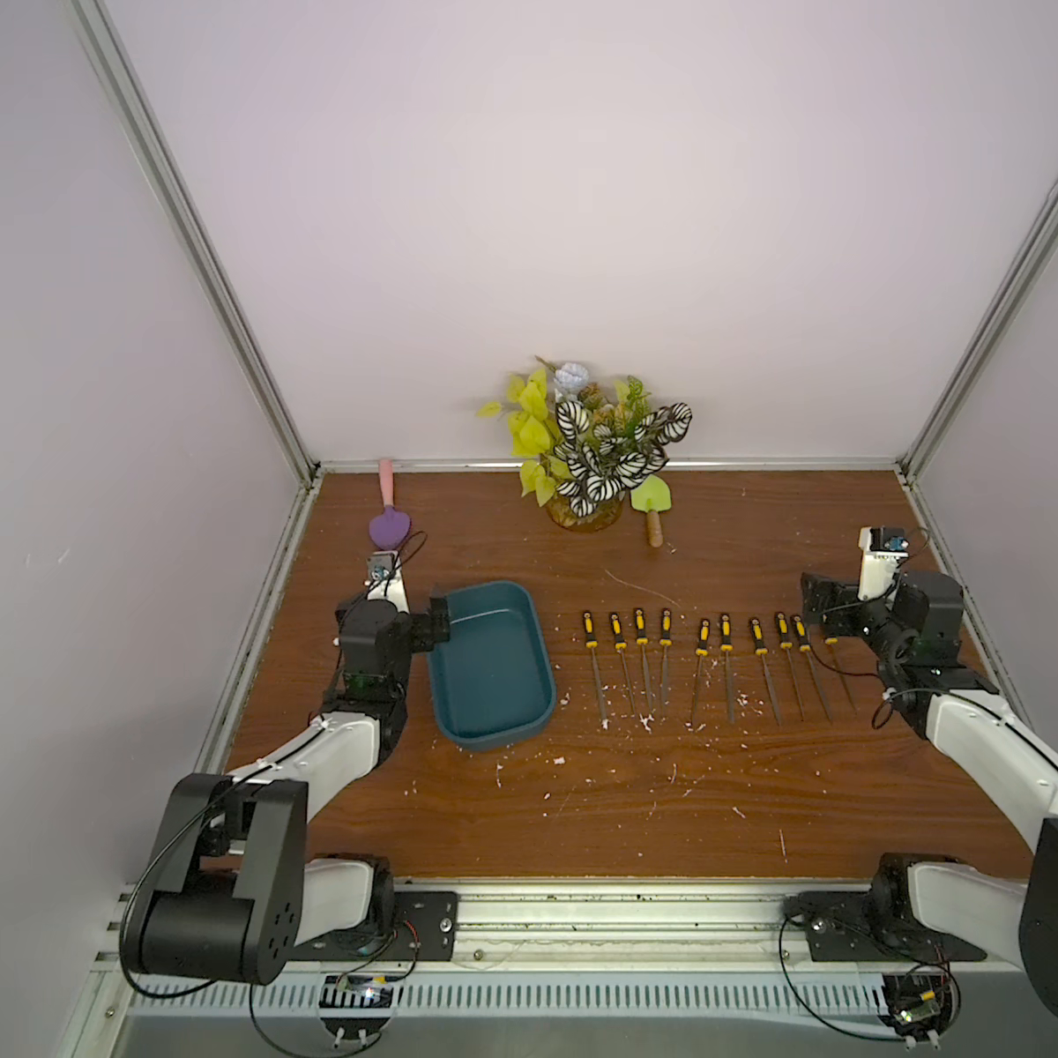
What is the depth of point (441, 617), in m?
0.842
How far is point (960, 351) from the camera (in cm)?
108.1
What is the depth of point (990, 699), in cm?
59.6
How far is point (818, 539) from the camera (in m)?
1.135
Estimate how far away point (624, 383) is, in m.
1.032
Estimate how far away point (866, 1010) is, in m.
0.704
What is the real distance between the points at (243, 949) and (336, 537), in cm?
80.0
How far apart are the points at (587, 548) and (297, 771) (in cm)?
68.3
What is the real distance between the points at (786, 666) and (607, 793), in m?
0.333
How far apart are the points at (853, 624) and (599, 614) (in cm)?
38.1
